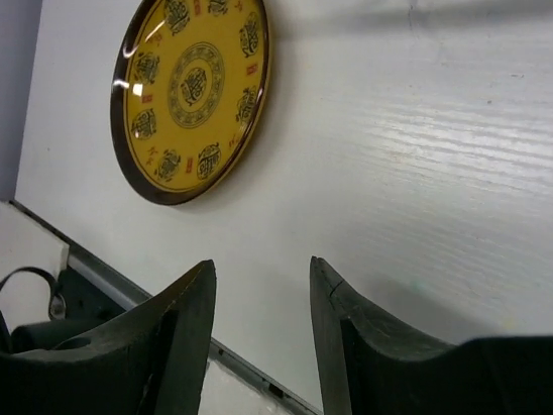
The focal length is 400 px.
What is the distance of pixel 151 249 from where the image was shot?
283mm

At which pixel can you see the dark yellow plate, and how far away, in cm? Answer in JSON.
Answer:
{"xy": [192, 86], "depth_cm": 25.8}

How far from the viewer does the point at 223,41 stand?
24.2cm

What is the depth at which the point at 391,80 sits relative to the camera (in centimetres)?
17.5

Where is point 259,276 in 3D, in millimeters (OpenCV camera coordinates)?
(-9, 37, 216)

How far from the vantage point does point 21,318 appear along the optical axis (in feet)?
1.377

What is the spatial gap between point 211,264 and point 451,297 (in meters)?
0.093

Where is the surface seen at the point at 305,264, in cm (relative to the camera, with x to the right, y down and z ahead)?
(1.4, 2.8, 19.8)

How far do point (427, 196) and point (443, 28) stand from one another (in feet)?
0.223

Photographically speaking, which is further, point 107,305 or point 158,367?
point 107,305

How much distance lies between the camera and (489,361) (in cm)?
3.2

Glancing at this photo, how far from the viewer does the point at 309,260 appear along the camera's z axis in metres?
0.196

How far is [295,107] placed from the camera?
208 millimetres

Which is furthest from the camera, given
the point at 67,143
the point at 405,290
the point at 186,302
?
the point at 67,143

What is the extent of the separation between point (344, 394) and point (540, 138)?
121 mm

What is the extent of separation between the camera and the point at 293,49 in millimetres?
211

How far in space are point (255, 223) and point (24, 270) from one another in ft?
1.058

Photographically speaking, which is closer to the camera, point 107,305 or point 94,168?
point 107,305
